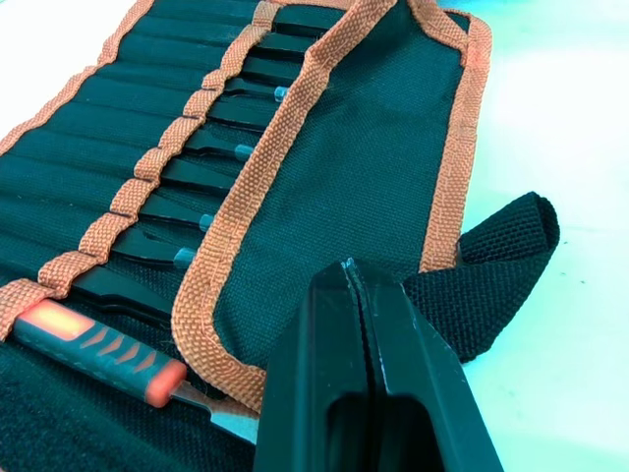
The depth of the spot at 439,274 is 0.094 m.
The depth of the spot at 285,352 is 0.067 m.
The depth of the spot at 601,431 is 0.083 m.
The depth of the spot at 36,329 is 0.088 m.
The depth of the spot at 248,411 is 0.082 m.
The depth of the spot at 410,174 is 0.119 m.
